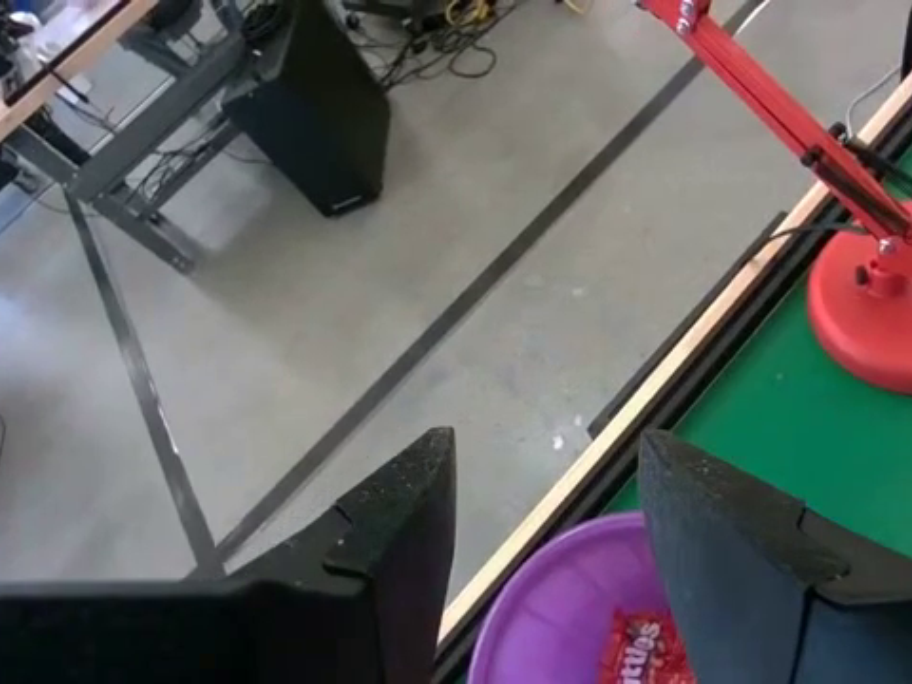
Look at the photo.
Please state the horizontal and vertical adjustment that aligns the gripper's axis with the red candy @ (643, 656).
You'd move 7.2 cm right and 22.3 cm down.
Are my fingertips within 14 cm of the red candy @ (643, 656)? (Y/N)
N
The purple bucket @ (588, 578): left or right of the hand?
My answer: right.
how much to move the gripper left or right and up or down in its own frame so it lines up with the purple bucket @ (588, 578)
You'd move 3.8 cm right and 16.5 cm down.
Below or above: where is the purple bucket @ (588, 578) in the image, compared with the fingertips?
In the image, the purple bucket @ (588, 578) is below the fingertips.
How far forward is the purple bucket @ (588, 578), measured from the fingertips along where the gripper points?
The purple bucket @ (588, 578): 16.1 cm.
